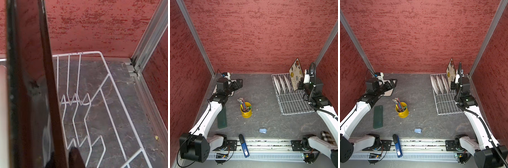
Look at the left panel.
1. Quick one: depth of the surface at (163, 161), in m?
Depth: 0.48 metres.
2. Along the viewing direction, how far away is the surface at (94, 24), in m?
Somewhere near 0.54 metres.
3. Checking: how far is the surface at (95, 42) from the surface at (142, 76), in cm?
Close to 19 centimetres.
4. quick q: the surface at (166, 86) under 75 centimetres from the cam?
Yep.
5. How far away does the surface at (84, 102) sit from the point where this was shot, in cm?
Around 51 centimetres.
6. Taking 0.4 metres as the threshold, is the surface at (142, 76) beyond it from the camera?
Yep.
